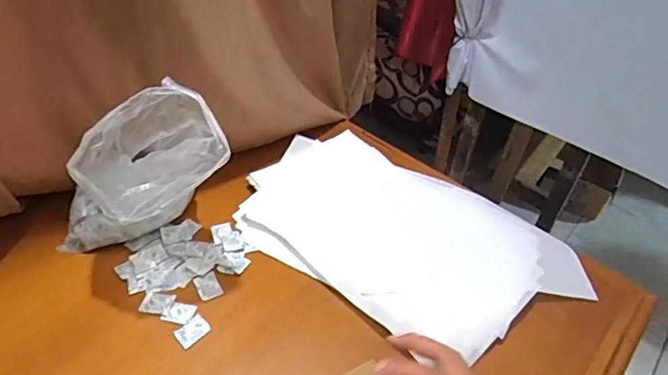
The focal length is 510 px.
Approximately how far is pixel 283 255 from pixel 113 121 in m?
0.294

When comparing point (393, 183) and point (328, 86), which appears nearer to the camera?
point (393, 183)

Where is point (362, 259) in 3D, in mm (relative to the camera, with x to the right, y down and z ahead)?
(39, 101, 710)

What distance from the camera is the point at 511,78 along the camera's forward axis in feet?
3.601

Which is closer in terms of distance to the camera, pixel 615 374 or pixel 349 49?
pixel 615 374

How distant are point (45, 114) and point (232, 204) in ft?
0.920

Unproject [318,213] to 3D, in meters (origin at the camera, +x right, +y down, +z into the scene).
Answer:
(-0.023, 0.040, 0.772)

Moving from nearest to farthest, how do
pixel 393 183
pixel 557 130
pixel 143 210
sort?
1. pixel 143 210
2. pixel 393 183
3. pixel 557 130

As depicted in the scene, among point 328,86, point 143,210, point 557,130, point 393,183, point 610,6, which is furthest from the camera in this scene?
point 557,130

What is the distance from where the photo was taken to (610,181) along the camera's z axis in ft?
5.875

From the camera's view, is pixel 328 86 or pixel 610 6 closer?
pixel 328 86

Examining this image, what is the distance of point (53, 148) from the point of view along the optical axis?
2.325ft

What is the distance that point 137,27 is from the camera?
2.026 ft

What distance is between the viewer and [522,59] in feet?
4.736

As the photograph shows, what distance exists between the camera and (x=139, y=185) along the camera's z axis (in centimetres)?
61.7

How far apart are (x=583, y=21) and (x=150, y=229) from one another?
1.058 metres

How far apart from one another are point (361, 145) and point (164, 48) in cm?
37.2

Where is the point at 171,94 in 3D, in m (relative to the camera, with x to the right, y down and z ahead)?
(-0.180, -0.103, 0.558)

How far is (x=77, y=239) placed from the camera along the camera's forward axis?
2.289 ft

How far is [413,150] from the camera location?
2071 millimetres

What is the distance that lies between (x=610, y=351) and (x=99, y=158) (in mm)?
713

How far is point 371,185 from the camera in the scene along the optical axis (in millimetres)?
816

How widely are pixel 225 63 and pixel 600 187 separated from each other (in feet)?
5.015
